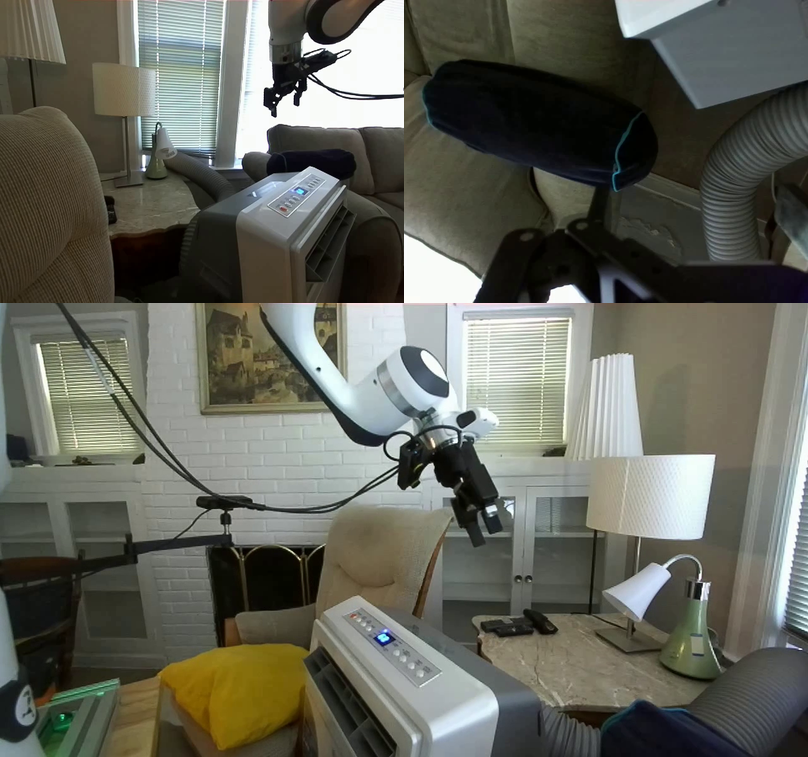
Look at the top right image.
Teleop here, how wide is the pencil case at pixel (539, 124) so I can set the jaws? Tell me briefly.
It's about 0.165 m across.

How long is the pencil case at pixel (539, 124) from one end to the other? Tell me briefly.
It comes to about 0.426 m.

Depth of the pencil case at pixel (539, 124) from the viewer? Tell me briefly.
The depth is 0.481 m.

